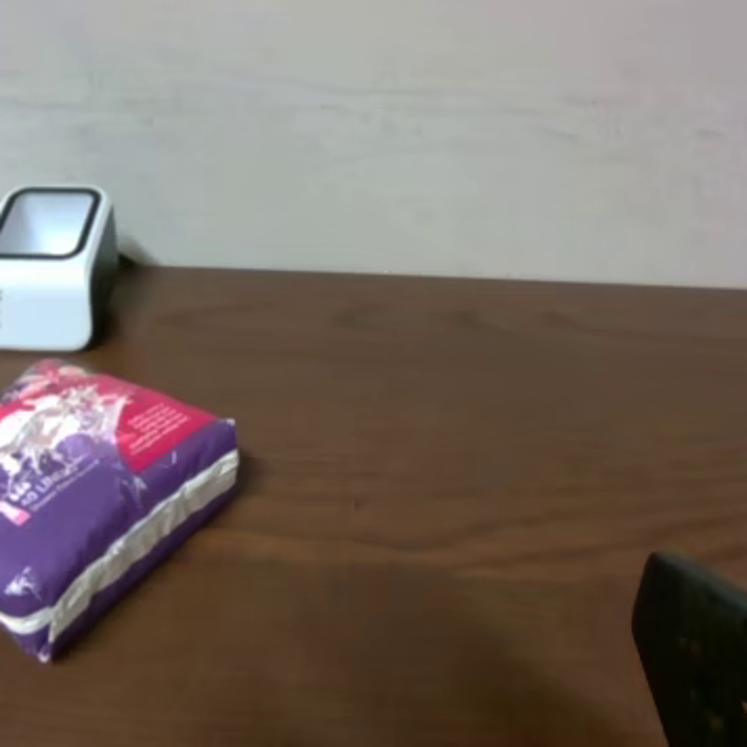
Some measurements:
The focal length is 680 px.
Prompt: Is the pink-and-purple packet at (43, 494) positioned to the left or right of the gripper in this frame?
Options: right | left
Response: left

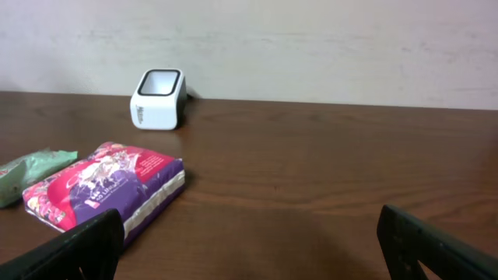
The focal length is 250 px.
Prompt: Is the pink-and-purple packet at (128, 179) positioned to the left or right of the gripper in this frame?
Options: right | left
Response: left

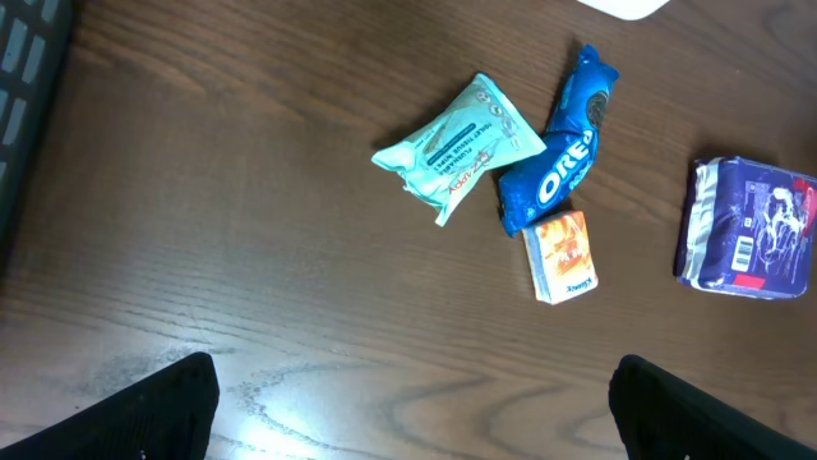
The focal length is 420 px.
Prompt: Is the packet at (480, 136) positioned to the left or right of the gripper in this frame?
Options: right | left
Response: right

